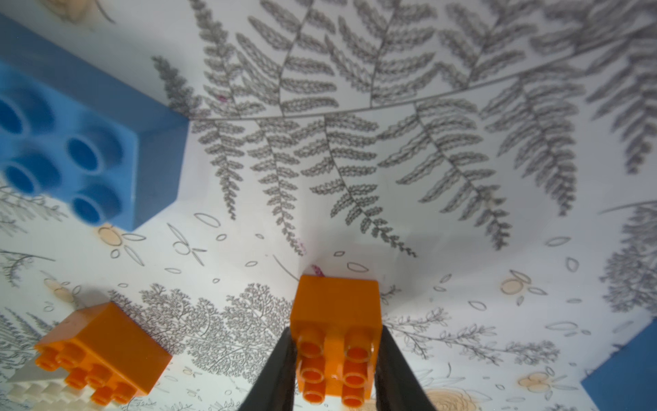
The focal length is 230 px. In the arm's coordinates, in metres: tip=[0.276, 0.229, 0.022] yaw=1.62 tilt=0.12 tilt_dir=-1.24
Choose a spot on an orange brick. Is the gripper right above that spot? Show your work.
Orange brick: pixel (336, 309)
Spot straight below the gripper: (333, 338)
Error right in the picture ≈ 0.002 m
Error up in the picture ≈ 0.021 m
Picture right, in the arm's axes = (cos(yaw), sin(yaw)) = (cos(1.62), sin(1.62)) = (-0.049, 0.999)
Picture up, in the arm's axes = (-sin(yaw), cos(yaw)) = (-0.999, -0.049)
Move = error right × picture right + error up × picture up = 0.002 × (-0.049, 0.999) + 0.021 × (-0.999, -0.049) = (-0.021, 0.001) m
Target = tip + move = (0.276, 0.229) + (-0.021, 0.001) = (0.255, 0.230) m
Distance to move = √((-0.021)² + 0.001²) = 0.021 m
Lined up (within 0.02 m)? 0.021 ≥ 0.02, so no
